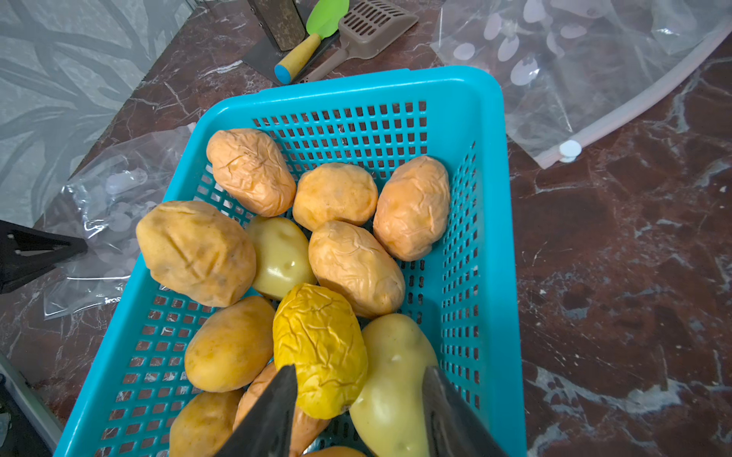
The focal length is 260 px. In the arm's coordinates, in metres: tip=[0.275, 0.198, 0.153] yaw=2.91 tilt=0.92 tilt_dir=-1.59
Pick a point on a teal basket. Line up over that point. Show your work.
Teal basket: at (372, 121)
Going straight down, the gripper lands at: (395, 368)
Offset right in the image ≈ -0.006 m
Offset up in the image ≈ 0.182 m
Image right, in the arm's axes = (cos(yaw), sin(yaw)) = (cos(2.91), sin(2.91)) = (-0.973, 0.230)
Image up, in the arm's axes = (-sin(yaw), cos(yaw)) = (-0.230, -0.973)
Move = offset right × image right + offset up × image up = -0.006 × (-0.973, 0.230) + 0.182 × (-0.230, -0.973) = (-0.036, -0.178) m
Goal = tip + move = (0.275, 0.198) + (-0.036, -0.178) = (0.239, 0.020) m
Distance to move = √((-0.036)² + (-0.178)²) = 0.182 m
Lined up already (within 0.02 m)? 0.182 ≥ 0.02, so no
